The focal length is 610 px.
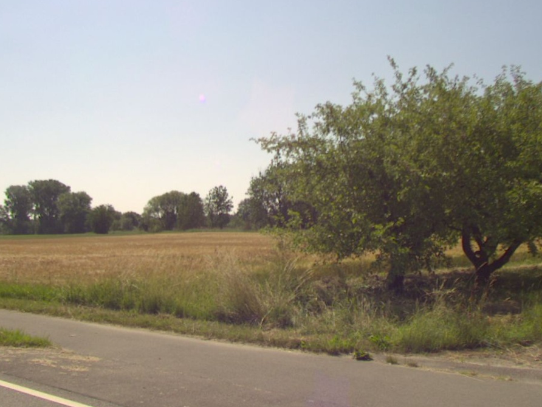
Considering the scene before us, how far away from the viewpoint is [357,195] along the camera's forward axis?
43.6 feet

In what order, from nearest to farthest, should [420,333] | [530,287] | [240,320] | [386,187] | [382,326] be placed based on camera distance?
[420,333] < [382,326] < [240,320] < [386,187] < [530,287]

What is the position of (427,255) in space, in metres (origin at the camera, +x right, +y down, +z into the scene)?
(3.24, 1.06, 12.83)

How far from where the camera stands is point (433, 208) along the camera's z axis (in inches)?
565

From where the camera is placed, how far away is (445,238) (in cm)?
1243

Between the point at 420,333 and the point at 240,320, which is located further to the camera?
the point at 240,320

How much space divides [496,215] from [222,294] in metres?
6.28

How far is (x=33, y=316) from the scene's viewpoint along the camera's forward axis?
513 inches

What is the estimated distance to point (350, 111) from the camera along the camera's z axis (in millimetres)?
14836

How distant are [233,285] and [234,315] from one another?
0.55 metres

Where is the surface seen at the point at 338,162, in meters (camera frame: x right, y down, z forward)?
(1.39, -0.82, 12.87)

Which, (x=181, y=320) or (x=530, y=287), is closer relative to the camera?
(x=181, y=320)

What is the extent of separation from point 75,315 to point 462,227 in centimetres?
829

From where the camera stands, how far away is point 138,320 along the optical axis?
11.3 meters

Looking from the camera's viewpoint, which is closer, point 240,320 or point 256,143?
point 240,320

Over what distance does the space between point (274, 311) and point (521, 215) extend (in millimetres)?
6047

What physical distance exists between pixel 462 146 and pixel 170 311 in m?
7.52

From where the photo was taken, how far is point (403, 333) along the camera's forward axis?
9670 mm

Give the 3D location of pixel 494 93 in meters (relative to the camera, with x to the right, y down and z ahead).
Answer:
(5.08, -2.41, 14.37)

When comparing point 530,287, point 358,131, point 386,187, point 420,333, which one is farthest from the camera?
point 530,287

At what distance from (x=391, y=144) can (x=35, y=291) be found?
9647mm

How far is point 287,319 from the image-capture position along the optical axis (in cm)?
1031

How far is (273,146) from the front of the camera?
1497 cm
